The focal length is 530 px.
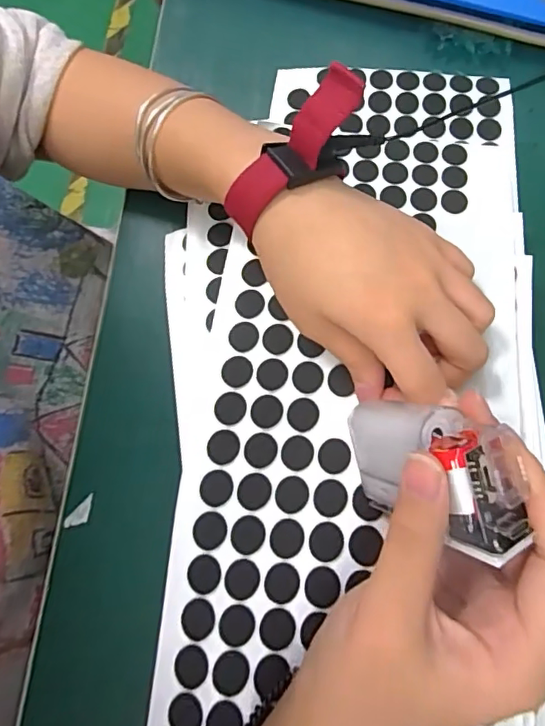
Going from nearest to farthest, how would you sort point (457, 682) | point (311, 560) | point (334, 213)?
point (457, 682) → point (334, 213) → point (311, 560)

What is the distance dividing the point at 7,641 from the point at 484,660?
0.765 feet

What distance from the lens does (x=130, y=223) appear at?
32.3 cm

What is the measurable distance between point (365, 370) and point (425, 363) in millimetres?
37

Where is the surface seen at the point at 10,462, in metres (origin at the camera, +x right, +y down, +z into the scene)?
(-0.123, 0.038, 0.318)

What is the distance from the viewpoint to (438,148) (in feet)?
0.900

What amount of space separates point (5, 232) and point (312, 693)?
0.246m

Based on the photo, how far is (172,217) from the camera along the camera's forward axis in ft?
1.037

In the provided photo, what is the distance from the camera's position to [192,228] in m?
0.306

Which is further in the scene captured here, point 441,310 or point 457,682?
point 441,310

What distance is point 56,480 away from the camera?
365 mm

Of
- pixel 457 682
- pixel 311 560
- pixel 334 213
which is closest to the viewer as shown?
pixel 457 682

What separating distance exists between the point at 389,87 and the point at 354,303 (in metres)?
0.171

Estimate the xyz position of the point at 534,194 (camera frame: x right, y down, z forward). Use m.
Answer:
(0.157, -0.100, 0.275)

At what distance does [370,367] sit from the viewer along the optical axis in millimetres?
242

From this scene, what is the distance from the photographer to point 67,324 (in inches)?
13.92

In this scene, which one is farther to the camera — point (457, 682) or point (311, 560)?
point (311, 560)

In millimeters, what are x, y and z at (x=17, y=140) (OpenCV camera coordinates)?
(-131, -123, 286)

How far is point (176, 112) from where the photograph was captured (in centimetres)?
24.6

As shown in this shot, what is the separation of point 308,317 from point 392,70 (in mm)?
184

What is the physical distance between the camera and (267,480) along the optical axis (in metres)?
0.264

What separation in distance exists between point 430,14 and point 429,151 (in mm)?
108

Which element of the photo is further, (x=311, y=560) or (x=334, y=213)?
(x=311, y=560)
